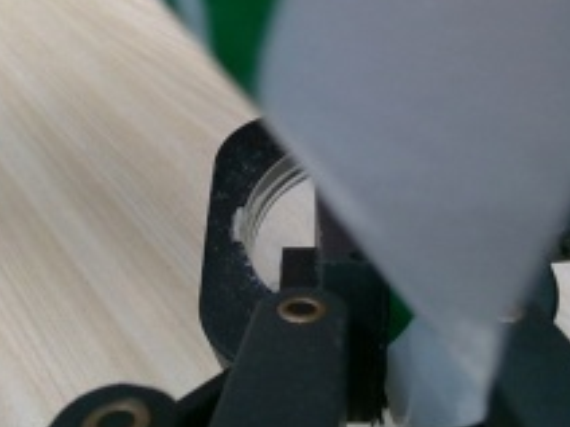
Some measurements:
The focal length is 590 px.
Depth reading at pixel <221, 194>? Answer in centimeters. No need to be exact. Spell it out.
fourteen centimetres

I'd like to know the distance between pixel <47, 302> and pixel <141, 30>. Answer in centimeters. No need to be exact. Spell it out.
eighteen centimetres

Based on this photo, what's the distance between pixel <221, 194> and pixel <127, 28>? Answer in centimeters. No need to be exact. Spell it out.
twenty-four centimetres

how far away is pixel <141, 30> from the camera in this shot
Answer in centimeters. No need to be exact. Spell it out.
thirty-four centimetres

What's nearer the camera in this picture, pixel <364, 302> or pixel <547, 409>?
pixel <547, 409>

Less than 70 centimetres from the camera: is that where pixel <127, 28> is? Yes or no?
yes

